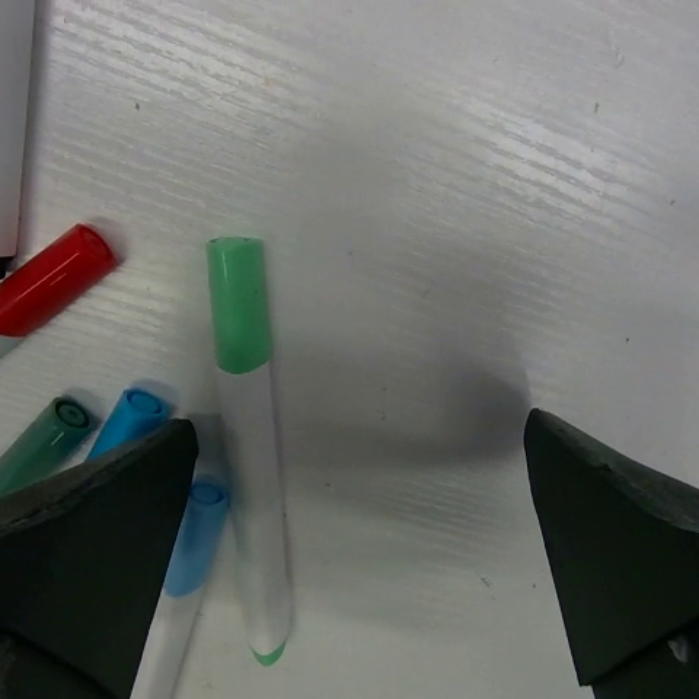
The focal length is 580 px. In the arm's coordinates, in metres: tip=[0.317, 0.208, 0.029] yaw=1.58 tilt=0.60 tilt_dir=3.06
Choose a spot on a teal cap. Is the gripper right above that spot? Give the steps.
Teal cap: pixel (38, 444)
Going straight down, the gripper lands at: (358, 425)
Gap right in the image ≈ -0.078 m
Gap up in the image ≈ 0.001 m
Image right, in the arm's axes = (cos(yaw), sin(yaw)) = (cos(1.58), sin(1.58)) = (-0.009, 1.000)
Image up, in the arm's axes = (-sin(yaw), cos(yaw)) = (-1.000, -0.009)
Move = gap right × image right + gap up × image up = -0.078 × (-0.009, 1.000) + 0.001 × (-1.000, -0.009) = (0.000, -0.078) m
Target = tip + move = (0.317, 0.208) + (0.000, -0.078) = (0.317, 0.130) m
Length of the move = √(0.000² + (-0.078)²) = 0.078 m
Lined up (within 0.02 m)? 0.078 ≥ 0.02, so no
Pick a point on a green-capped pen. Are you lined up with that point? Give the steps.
Green-capped pen: pixel (246, 466)
Going straight down, the gripper lands at: (358, 425)
Gap right in the image ≈ -0.029 m
Gap up in the image ≈ -0.010 m
Image right, in the arm's axes = (cos(yaw), sin(yaw)) = (cos(1.58), sin(1.58)) = (-0.009, 1.000)
Image up, in the arm's axes = (-sin(yaw), cos(yaw)) = (-1.000, -0.009)
Move = gap right × image right + gap up × image up = -0.029 × (-0.009, 1.000) + (-0.010) × (-1.000, -0.009) = (0.010, -0.029) m
Target = tip + move = (0.317, 0.208) + (0.010, -0.029) = (0.327, 0.179) m
Length of the move = √(0.010² + (-0.029)²) = 0.031 m
Lined up (within 0.02 m)? 0.031 ≥ 0.02, so no
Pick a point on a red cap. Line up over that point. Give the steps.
Red cap: pixel (45, 278)
Going straight down, the gripper lands at: (358, 425)
Gap right in the image ≈ -0.069 m
Gap up in the image ≈ 0.042 m
Image right, in the arm's axes = (cos(yaw), sin(yaw)) = (cos(1.58), sin(1.58)) = (-0.009, 1.000)
Image up, in the arm's axes = (-sin(yaw), cos(yaw)) = (-1.000, -0.009)
Move = gap right × image right + gap up × image up = -0.069 × (-0.009, 1.000) + 0.042 × (-1.000, -0.009) = (-0.041, -0.069) m
Target = tip + move = (0.317, 0.208) + (-0.041, -0.069) = (0.276, 0.139) m
Length of the move = √((-0.041)² + (-0.069)²) = 0.080 m
Lined up to begin with (within 0.02 m)? 0.080 ≥ 0.02, so no
